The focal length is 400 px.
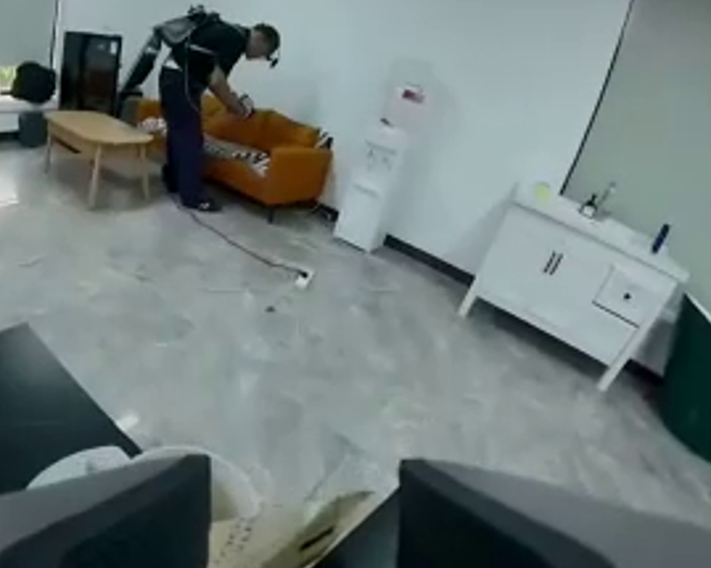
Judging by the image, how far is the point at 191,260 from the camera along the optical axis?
1987mm

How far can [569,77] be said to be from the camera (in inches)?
85.56

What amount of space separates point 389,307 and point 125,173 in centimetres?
232.5

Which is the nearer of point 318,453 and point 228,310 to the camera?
point 318,453

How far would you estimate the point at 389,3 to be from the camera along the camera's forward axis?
97.42 inches

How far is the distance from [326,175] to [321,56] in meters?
0.937

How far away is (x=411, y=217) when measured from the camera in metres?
2.893

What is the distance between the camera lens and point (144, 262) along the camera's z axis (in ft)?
6.007

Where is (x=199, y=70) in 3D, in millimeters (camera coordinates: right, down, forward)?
(-943, -1343, 2165)

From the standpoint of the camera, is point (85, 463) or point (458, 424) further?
point (458, 424)

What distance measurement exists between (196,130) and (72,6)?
2.279 m

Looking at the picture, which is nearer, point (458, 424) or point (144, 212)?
point (458, 424)

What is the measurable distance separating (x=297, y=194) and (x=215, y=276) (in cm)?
118.5

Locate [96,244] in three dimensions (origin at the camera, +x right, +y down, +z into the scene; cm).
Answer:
(-135.3, -20.5, 181.7)

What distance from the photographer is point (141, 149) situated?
7.281ft

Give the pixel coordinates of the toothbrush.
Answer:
[292,537]

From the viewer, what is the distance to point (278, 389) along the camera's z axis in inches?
55.73

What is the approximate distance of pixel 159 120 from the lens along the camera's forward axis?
3047 mm
